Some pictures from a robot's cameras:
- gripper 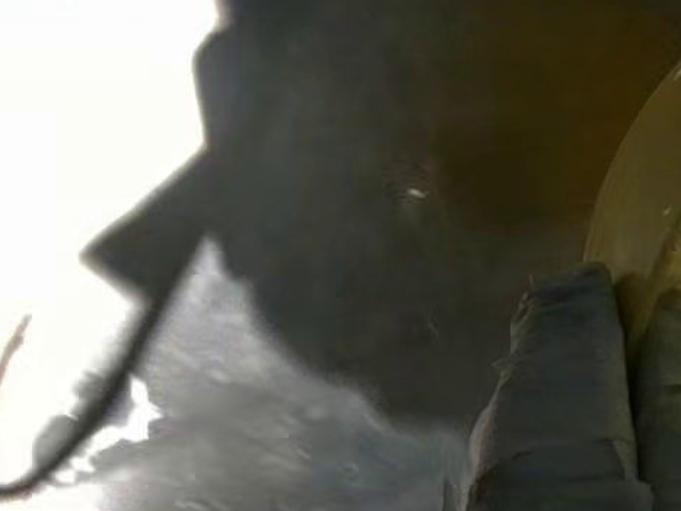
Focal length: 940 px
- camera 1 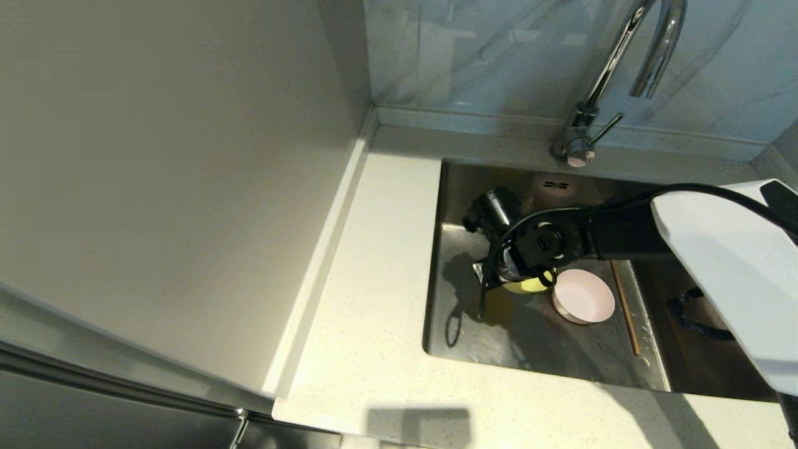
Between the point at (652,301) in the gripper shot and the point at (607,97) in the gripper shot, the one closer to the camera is the point at (652,301) in the gripper shot.
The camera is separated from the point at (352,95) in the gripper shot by 24 centimetres.
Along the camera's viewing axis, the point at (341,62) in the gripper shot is 24 centimetres out.
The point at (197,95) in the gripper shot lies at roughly 24 centimetres from the camera.
